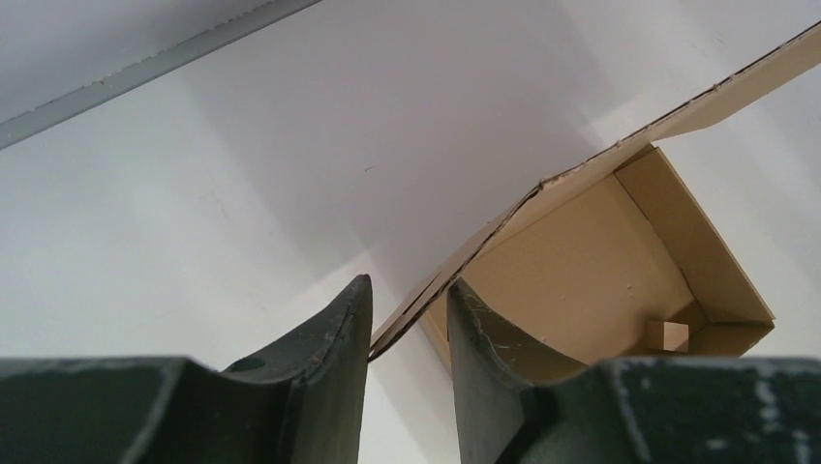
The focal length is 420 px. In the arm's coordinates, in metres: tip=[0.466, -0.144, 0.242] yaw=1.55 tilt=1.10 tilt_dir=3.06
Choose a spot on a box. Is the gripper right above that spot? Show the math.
Box: pixel (602, 258)
Where the gripper would land: (379, 308)
Offset right in the image ≈ 0.219 m
Offset up in the image ≈ 0.049 m
Image right, in the arm's axes = (cos(yaw), sin(yaw)) = (cos(1.55), sin(1.55)) = (0.021, 1.000)
Image up, in the arm's axes = (-sin(yaw), cos(yaw)) = (-1.000, 0.021)
Move = offset right × image right + offset up × image up = 0.219 × (0.021, 1.000) + 0.049 × (-1.000, 0.021) = (-0.044, 0.220) m
Goal = tip + move = (0.466, -0.144) + (-0.044, 0.220) = (0.422, 0.076) m
Distance to move = √((-0.044)² + 0.220²) = 0.224 m
Lined up (within 0.02 m)? 0.224 ≥ 0.02, so no
